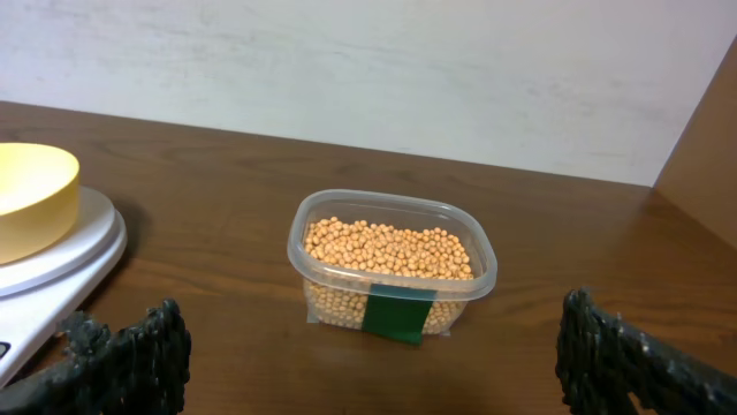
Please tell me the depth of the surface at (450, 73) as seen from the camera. ~22.0 in.
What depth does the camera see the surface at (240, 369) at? ~10.1 in.
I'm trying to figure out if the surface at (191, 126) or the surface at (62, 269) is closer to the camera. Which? The surface at (62, 269).
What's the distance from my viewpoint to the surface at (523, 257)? ~16.3 in.
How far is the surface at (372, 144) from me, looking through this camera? ~24.2 in.
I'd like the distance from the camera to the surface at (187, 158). ~19.9 in.
